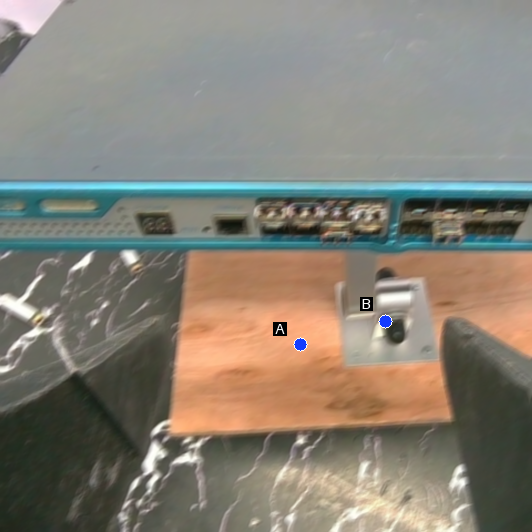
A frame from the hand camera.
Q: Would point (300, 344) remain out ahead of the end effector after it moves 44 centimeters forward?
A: No
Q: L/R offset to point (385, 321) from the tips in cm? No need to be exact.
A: Right by 7 centimeters
